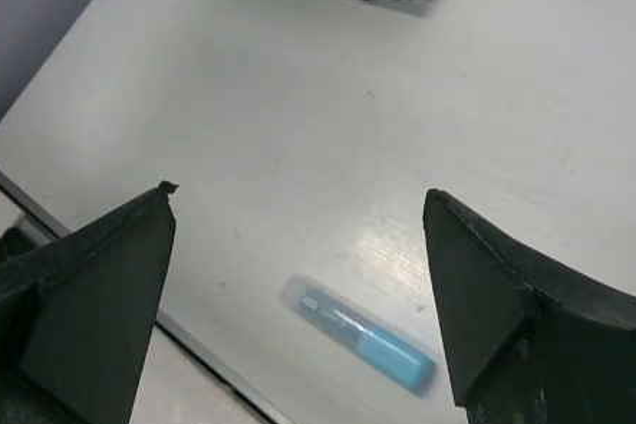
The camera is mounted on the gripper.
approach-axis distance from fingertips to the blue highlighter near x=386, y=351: 4.1 centimetres
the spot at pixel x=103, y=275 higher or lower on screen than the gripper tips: lower
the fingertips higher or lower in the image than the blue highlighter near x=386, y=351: higher
